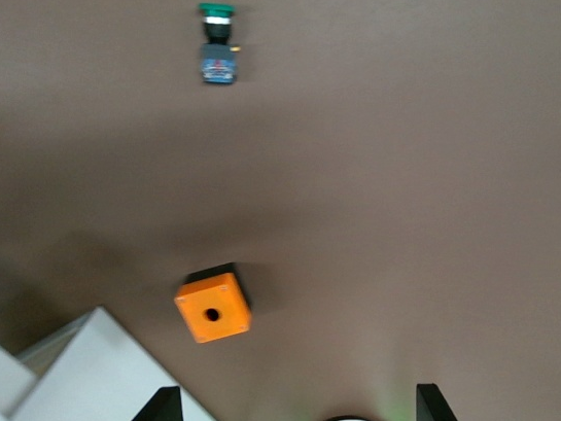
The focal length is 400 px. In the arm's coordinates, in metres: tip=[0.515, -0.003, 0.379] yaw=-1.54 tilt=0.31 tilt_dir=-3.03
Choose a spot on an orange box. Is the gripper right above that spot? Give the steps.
Orange box: at (212, 301)
Where the gripper would land: (306, 167)
Offset right in the picture ≈ -0.128 m
Offset up in the picture ≈ -0.159 m
Picture right, in the arm's axes = (cos(yaw), sin(yaw)) = (cos(-1.54), sin(-1.54)) = (0.031, -1.000)
Picture up, in the arm's axes = (-sin(yaw), cos(yaw)) = (1.000, 0.031)
Move = offset right × picture right + offset up × picture up = -0.128 × (0.031, -1.000) + (-0.159) × (1.000, 0.031) = (-0.163, 0.123) m
New position = tip + move = (0.515, -0.003) + (-0.163, 0.123) = (0.352, 0.120) m
Length of the move = √((-0.163)² + 0.123²) = 0.204 m
Lined up (within 0.02 m)? 0.204 ≥ 0.02, so no
